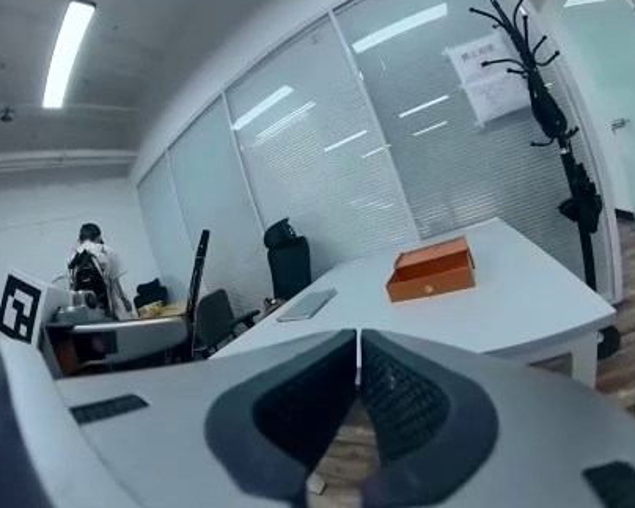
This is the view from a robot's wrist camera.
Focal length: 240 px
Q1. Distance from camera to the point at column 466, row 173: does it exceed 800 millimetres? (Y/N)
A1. Y

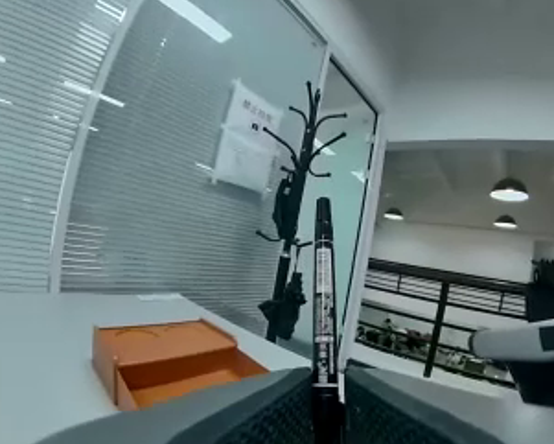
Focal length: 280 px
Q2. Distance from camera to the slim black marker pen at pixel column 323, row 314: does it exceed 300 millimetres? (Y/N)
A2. N

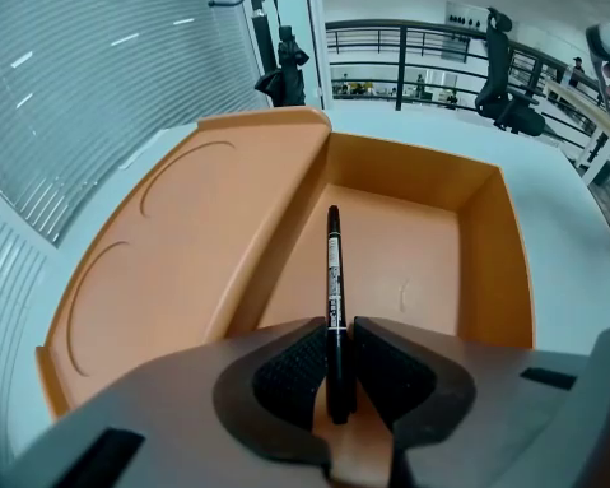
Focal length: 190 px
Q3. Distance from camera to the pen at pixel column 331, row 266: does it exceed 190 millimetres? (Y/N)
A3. N

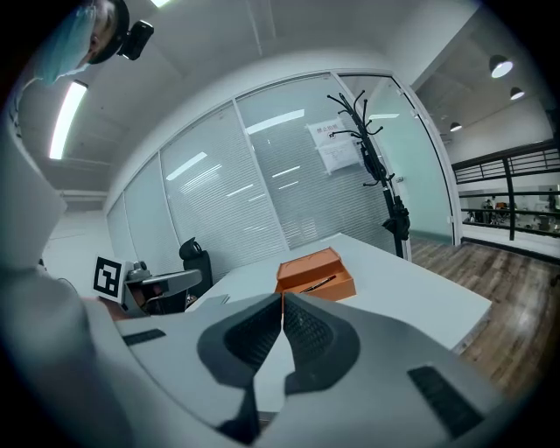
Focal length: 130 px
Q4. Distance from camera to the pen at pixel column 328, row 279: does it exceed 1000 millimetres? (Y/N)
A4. N

